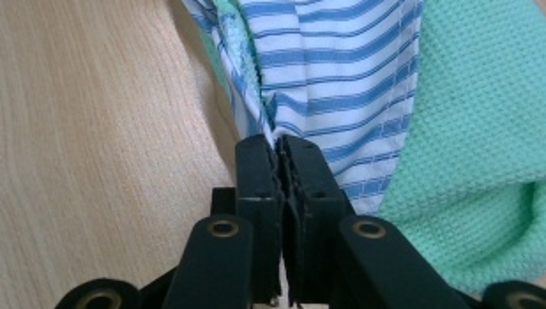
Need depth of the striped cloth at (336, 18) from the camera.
Looks like 13.8 cm.
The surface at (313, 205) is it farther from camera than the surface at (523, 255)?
No
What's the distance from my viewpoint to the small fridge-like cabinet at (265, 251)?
No small fridge-like cabinet in view, so I can't say.
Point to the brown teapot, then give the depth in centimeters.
I don't see the brown teapot anywhere in the frame.
